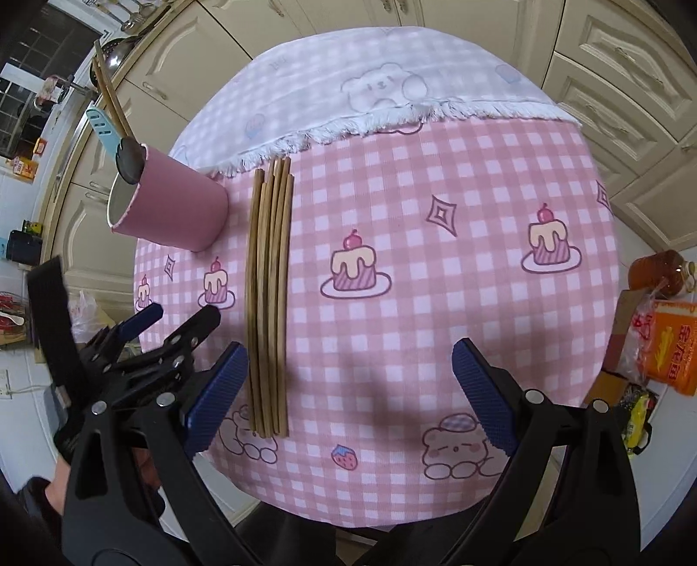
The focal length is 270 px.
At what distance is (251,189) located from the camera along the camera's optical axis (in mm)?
248

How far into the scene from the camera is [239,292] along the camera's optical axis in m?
0.24

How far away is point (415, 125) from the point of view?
20.3 centimetres

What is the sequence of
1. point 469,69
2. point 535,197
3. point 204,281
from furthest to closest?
point 204,281 > point 469,69 > point 535,197

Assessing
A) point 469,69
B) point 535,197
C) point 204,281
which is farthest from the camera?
point 204,281

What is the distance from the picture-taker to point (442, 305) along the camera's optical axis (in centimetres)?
18.1

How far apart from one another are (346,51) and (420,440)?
1.287 feet

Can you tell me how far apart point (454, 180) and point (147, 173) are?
241mm

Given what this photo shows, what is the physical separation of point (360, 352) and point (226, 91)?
1.239 ft

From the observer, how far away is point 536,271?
0.527 feet

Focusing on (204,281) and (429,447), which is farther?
(204,281)

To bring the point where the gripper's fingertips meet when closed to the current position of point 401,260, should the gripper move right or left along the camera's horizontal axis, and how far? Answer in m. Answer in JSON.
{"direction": "right", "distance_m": 0.036}

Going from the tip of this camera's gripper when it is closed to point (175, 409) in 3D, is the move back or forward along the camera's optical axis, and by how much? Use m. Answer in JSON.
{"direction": "back", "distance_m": 0.065}

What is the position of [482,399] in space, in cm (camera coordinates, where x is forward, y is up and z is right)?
(8.3, -4.9, 4.9)

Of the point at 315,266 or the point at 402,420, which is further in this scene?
the point at 315,266

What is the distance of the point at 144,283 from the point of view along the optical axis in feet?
0.96

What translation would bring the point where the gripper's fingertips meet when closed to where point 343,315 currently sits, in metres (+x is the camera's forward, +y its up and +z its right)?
(0.073, 0.001, -0.006)

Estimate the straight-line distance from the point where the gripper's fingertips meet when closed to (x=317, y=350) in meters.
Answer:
0.09

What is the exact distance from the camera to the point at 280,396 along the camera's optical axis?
0.21m

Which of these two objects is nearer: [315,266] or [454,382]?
[454,382]

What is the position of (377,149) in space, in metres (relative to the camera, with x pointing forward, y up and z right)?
(0.211, 0.100, 0.023)

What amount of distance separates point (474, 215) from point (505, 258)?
0.04m

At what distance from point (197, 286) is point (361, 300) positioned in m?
0.18

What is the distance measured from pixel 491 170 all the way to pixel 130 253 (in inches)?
53.24

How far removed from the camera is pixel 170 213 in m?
0.19

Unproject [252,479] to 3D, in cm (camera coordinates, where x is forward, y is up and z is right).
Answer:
(20.5, -22.4, -10.4)

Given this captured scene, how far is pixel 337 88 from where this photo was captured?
0.757 feet
